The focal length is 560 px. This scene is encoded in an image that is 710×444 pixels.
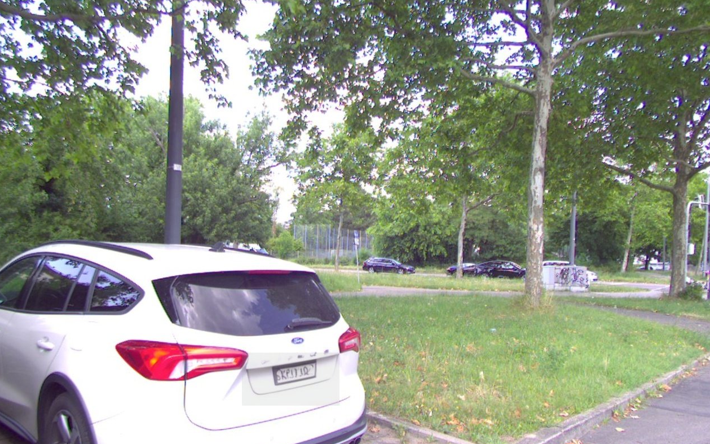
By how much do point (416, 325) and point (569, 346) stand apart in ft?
8.58

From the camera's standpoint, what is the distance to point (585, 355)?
25.7 feet

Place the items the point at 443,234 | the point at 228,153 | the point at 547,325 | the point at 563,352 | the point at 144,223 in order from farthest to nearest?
the point at 443,234 → the point at 228,153 → the point at 144,223 → the point at 547,325 → the point at 563,352

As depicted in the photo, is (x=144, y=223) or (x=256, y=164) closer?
(x=144, y=223)

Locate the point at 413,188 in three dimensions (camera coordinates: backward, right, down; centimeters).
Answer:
(-3587, 356, -201)

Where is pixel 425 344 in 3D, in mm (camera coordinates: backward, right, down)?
(-8088, 997, 1701)

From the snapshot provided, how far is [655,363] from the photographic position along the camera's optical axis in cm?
780

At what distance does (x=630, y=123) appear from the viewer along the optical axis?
20.0 meters

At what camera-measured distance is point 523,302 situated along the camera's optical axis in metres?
13.5

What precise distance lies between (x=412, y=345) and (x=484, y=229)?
186 ft

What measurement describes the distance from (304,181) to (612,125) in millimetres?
28065

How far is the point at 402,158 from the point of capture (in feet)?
131

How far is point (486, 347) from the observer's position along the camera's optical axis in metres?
7.99

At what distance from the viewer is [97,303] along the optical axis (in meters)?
3.23

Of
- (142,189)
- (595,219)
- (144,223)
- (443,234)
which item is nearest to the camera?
(144,223)

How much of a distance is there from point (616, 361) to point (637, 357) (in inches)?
30.8

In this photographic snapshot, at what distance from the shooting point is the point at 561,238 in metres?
72.4

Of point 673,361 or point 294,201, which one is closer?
point 673,361

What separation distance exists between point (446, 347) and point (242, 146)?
74.1ft

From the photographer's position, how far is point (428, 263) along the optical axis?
67574 millimetres

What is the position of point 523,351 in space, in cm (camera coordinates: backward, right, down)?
(-768, 226, 168)

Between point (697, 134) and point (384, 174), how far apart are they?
19.1 m

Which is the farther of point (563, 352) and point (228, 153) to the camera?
point (228, 153)
